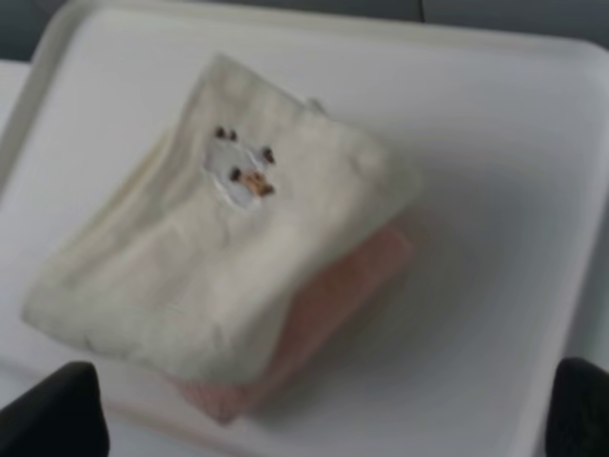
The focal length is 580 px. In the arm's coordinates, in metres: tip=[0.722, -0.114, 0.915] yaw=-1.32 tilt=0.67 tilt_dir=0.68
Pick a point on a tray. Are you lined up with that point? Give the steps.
Tray: at (442, 371)
Going straight down, the gripper lands at: (418, 359)
Gap right in the image ≈ 0.013 m
Gap up in the image ≈ -0.006 m
Image right, in the arm's axes = (cos(yaw), sin(yaw)) = (cos(-1.32), sin(-1.32)) = (0.248, -0.969)
Image up, in the arm's axes = (-sin(yaw), cos(yaw)) = (0.969, 0.248)
Move = gap right × image right + gap up × image up = 0.013 × (0.248, -0.969) + (-0.006) × (0.969, 0.248) = (-0.003, -0.014) m
New position = tip + move = (0.722, -0.114) + (-0.003, -0.014) = (0.719, -0.128) m
Distance to move = √((-0.003)² + (-0.014)²) = 0.014 m
Lined up (within 0.02 m)? 0.014 < 0.02, so yes
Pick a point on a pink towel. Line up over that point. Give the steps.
Pink towel: at (330, 299)
Going straight down, the gripper lands at: (418, 359)
Gap right in the image ≈ -0.036 m
Gap up in the image ≈ 0.029 m
Image right, in the arm's axes = (cos(yaw), sin(yaw)) = (cos(-1.32), sin(-1.32)) = (0.248, -0.969)
Image up, in the arm's axes = (-sin(yaw), cos(yaw)) = (0.969, 0.248)
Move = gap right × image right + gap up × image up = -0.036 × (0.248, -0.969) + 0.029 × (0.969, 0.248) = (0.019, 0.042) m
New position = tip + move = (0.722, -0.114) + (0.019, 0.042) = (0.741, -0.072) m
Distance to move = √(0.019² + 0.042²) = 0.046 m
Lined up before the move (within 0.02 m)? 0.046 ≥ 0.02, so no
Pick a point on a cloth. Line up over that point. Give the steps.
Cloth: at (219, 295)
Going straight down, the gripper lands at: (418, 359)
Gap right in the image ≈ -0.077 m
Gap up in the image ≈ 0.028 m
Image right, in the arm's axes = (cos(yaw), sin(yaw)) = (cos(-1.32), sin(-1.32)) = (0.248, -0.969)
Image up, in the arm's axes = (-sin(yaw), cos(yaw)) = (0.969, 0.248)
Move = gap right × image right + gap up × image up = -0.077 × (0.248, -0.969) + 0.028 × (0.969, 0.248) = (0.008, 0.082) m
New position = tip + move = (0.722, -0.114) + (0.008, 0.082) = (0.730, -0.032) m
Distance to move = √(0.008² + 0.082²) = 0.082 m
Lined up before the move (within 0.02 m)? 0.082 ≥ 0.02, so no
